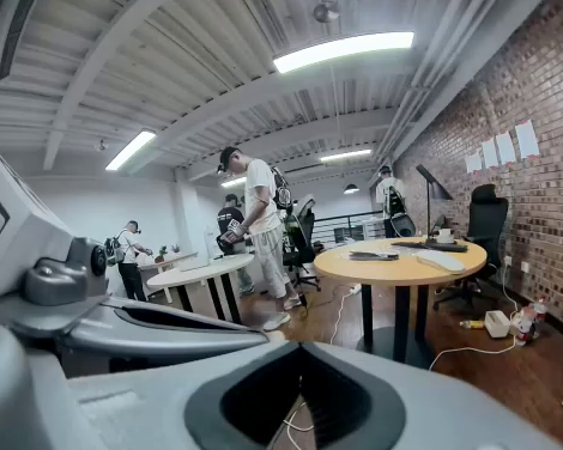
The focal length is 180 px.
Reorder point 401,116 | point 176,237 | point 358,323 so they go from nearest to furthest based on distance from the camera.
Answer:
1. point 358,323
2. point 401,116
3. point 176,237

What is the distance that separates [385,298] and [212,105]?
3.537m

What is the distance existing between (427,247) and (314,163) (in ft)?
16.402

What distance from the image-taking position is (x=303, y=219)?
8.339ft

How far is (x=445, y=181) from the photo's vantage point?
7.486 feet

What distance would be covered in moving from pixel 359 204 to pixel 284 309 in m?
4.371

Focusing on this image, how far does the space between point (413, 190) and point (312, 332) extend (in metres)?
4.120

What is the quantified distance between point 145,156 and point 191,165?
1744 mm

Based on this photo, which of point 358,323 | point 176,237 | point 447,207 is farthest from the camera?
point 176,237

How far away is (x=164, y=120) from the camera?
266.9 cm

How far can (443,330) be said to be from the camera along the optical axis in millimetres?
954

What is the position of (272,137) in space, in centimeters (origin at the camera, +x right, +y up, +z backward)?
(-21.8, 194.5, -388.9)

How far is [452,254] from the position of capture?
0.659 meters

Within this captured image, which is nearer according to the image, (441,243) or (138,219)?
(441,243)

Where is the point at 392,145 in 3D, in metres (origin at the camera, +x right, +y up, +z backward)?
(2.847, 2.203, -4.162)

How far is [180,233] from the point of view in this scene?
4.579 m

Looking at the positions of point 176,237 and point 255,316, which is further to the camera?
point 176,237

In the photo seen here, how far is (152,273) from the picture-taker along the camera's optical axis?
3.203m

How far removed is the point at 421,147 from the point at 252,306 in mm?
4294

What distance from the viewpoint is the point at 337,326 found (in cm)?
147.1

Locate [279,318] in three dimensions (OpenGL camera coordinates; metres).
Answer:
(-0.034, -0.997, -1.759)

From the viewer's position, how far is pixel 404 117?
2.750m

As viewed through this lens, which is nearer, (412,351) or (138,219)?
(412,351)
